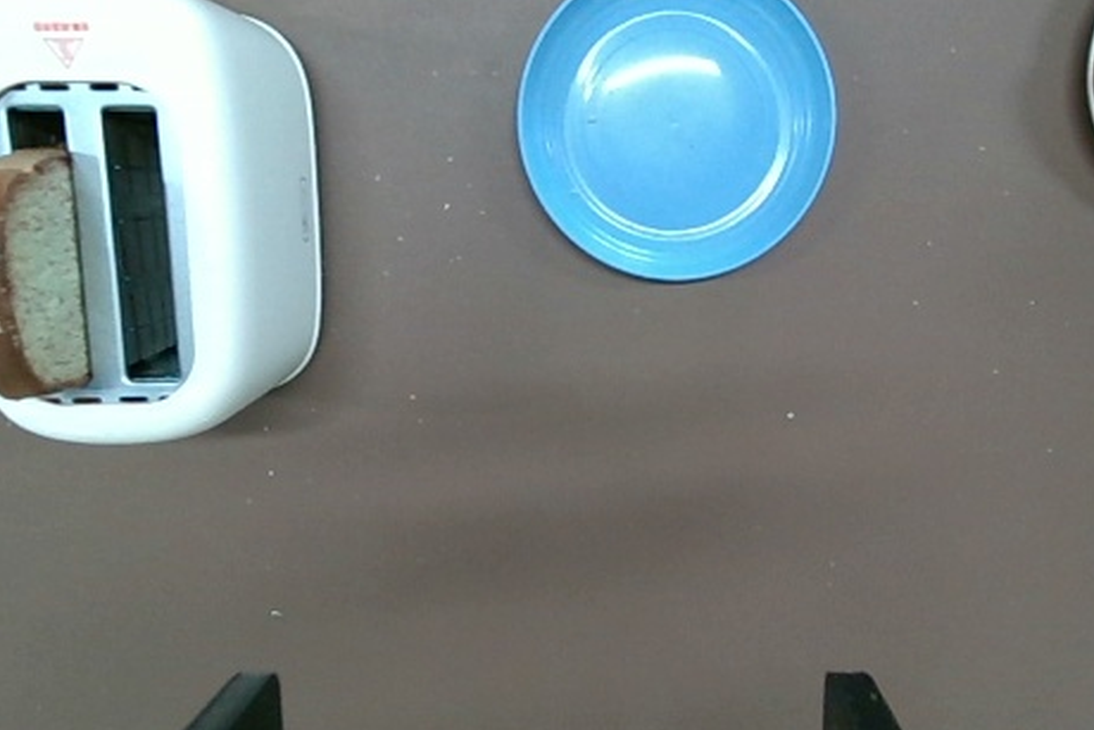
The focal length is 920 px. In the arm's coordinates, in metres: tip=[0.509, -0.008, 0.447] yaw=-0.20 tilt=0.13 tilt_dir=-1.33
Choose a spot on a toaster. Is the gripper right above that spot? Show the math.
Toaster: pixel (174, 98)
Spot straight below the gripper: (560, 299)
Offset right in the image ≈ -0.173 m
Offset up in the image ≈ 0.123 m
Image right, in the arm's axes = (cos(yaw), sin(yaw)) = (cos(-0.20), sin(-0.20)) = (0.980, -0.199)
Image up, in the arm's axes = (-sin(yaw), cos(yaw)) = (0.199, 0.980)
Move = offset right × image right + offset up × image up = -0.173 × (0.980, -0.199) + 0.123 × (0.199, 0.980) = (-0.145, 0.155) m
Goal = tip + move = (0.509, -0.008) + (-0.145, 0.155) = (0.364, 0.147) m
Length of the move = √((-0.145)² + 0.155²) = 0.212 m
Lined up (within 0.02 m)? 0.212 ≥ 0.02, so no
